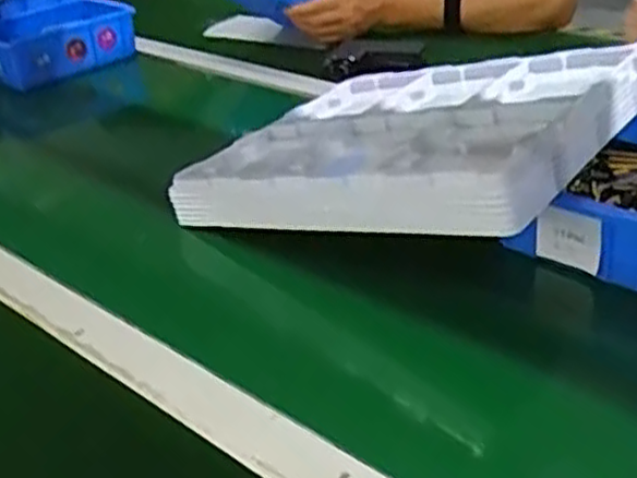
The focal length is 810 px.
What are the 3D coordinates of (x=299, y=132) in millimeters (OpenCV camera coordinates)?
(-18, -99, 749)

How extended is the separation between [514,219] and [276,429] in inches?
7.39

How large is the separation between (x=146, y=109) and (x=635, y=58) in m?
1.24

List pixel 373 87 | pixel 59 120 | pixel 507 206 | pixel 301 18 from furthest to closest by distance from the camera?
pixel 59 120
pixel 301 18
pixel 373 87
pixel 507 206

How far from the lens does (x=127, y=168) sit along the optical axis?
70.26 inches

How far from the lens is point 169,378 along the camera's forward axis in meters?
0.52

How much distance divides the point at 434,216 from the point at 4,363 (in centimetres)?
36.7

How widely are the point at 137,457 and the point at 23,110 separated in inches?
32.29

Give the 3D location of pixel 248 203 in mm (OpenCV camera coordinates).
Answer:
(-54, -27, 625)

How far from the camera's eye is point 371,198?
21.50 inches

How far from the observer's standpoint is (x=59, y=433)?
1.473 feet

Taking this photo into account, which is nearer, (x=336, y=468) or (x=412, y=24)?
(x=336, y=468)

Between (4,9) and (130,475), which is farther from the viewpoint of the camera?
(4,9)

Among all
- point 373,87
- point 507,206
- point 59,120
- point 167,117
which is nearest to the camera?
point 507,206

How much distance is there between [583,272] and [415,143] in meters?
0.15

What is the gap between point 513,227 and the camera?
490 mm

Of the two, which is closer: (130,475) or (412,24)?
(130,475)

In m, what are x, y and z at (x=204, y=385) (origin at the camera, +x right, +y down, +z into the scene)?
(-0.072, 0.093, 0.513)

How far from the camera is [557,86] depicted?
0.69m

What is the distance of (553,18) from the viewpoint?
42.05 inches

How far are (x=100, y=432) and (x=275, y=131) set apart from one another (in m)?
0.38

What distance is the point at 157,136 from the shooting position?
5.878 feet

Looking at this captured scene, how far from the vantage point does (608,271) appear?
1.851ft
